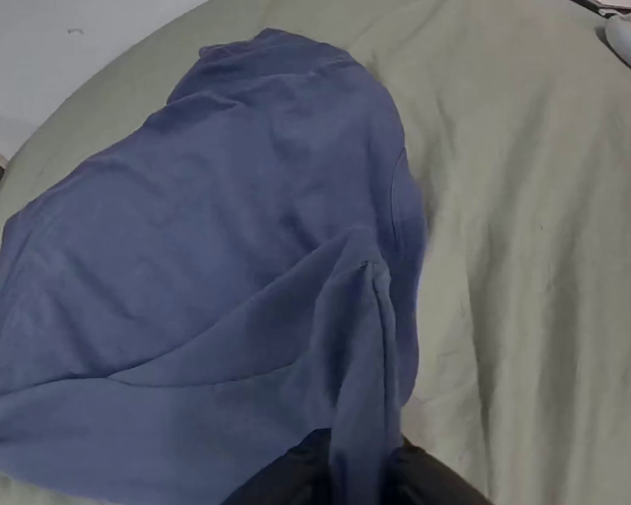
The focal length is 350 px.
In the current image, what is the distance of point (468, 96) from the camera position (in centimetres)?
23.4

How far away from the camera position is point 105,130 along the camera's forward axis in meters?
0.48

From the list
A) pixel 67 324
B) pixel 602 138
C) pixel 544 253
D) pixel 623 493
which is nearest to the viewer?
pixel 623 493

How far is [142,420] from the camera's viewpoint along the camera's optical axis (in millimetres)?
183

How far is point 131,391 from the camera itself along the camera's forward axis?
196 millimetres

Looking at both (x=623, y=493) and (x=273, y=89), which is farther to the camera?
(x=273, y=89)

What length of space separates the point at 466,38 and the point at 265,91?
0.648ft

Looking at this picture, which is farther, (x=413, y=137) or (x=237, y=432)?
(x=413, y=137)

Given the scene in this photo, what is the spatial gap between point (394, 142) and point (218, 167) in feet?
0.41

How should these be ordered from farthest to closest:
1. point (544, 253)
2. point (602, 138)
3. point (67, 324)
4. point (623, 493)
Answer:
point (67, 324)
point (602, 138)
point (544, 253)
point (623, 493)

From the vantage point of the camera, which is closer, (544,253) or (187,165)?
(544,253)

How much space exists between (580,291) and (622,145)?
4.94 inches

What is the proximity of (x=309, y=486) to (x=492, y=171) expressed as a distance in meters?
0.20

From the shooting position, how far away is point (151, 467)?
167 mm

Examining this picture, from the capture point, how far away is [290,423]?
155 mm

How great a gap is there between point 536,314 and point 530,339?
13 millimetres

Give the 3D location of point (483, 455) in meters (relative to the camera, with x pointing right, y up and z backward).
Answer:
(0.072, -0.088, -0.122)

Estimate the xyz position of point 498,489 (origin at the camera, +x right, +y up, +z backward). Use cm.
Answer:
(7.8, -10.2, -11.2)

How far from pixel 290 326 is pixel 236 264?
0.194 ft

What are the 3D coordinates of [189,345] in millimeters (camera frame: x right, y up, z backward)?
(-76, -53, -195)

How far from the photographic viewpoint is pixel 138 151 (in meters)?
0.29

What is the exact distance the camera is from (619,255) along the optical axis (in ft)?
0.46

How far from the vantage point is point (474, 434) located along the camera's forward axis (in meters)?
0.13
